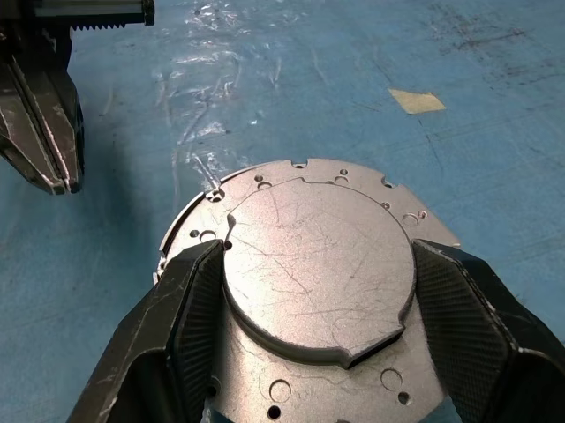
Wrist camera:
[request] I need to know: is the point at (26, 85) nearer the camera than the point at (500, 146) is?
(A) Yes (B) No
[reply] (A)
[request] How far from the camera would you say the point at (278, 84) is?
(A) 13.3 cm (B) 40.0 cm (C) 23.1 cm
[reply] (C)
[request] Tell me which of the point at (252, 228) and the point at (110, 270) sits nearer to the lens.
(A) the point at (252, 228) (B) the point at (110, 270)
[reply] (A)
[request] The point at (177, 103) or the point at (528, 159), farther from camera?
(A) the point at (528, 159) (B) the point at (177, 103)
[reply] (B)
